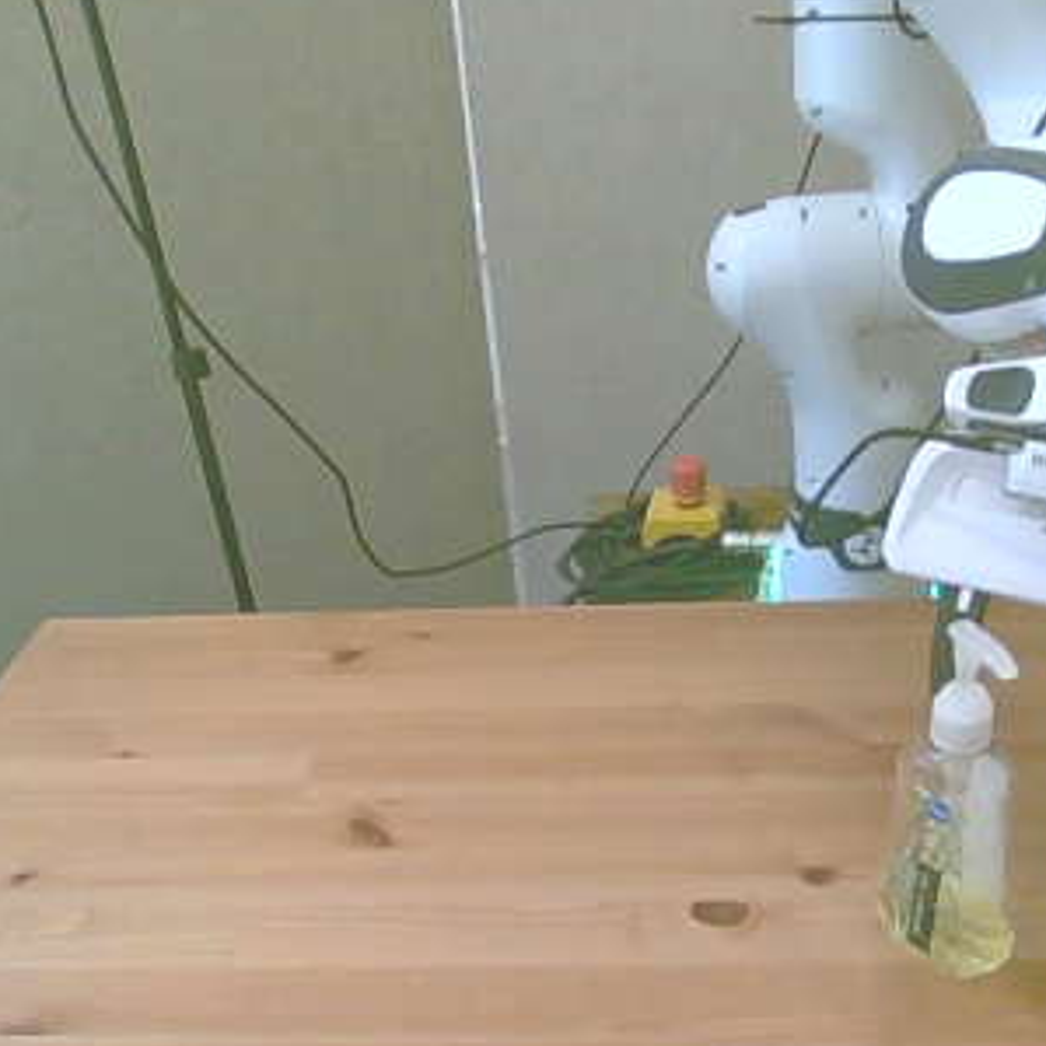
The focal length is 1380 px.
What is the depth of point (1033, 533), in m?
0.665
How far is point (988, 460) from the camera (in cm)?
66.8
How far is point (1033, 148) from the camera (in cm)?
67.4
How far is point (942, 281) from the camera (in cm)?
68.3
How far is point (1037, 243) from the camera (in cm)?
64.8
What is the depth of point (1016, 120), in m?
0.797
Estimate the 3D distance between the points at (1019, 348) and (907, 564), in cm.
13.8
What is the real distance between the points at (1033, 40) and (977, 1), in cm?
3.9
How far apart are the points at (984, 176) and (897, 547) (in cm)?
18.4
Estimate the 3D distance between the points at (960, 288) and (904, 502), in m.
0.108
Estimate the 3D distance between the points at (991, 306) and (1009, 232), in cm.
3.5
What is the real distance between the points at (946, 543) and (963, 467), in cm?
3.8
